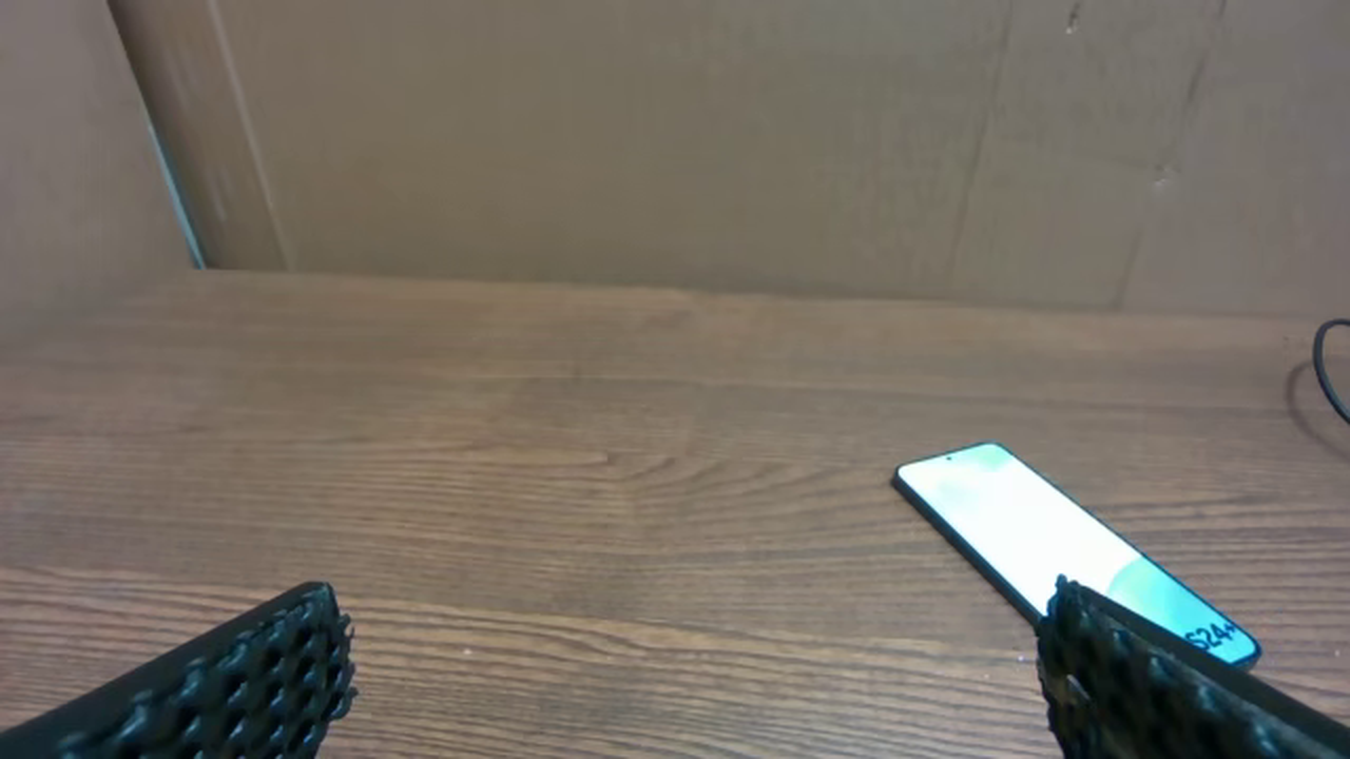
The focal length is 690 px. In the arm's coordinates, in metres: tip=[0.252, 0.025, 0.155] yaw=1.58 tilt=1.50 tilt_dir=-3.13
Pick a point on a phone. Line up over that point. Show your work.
Phone: pixel (1024, 534)
Going straight down, the gripper lands: below the picture
Offset right in the picture ≈ 0.175 m
Offset up in the picture ≈ 0.189 m
Picture right, in the arm's axes = (cos(yaw), sin(yaw)) = (cos(1.58), sin(1.58)) = (-0.009, 1.000)
Picture up, in the arm's axes = (-sin(yaw), cos(yaw)) = (-1.000, -0.009)
Move = offset right × picture right + offset up × picture up = 0.175 × (-0.009, 1.000) + 0.189 × (-1.000, -0.009) = (-0.191, 0.173) m
Target = tip + move = (0.252, 0.025) + (-0.191, 0.173) = (0.061, 0.198) m
Distance to move = √((-0.191)² + 0.173²) = 0.258 m
Already lined up (within 0.02 m)? 0.258 ≥ 0.02, so no
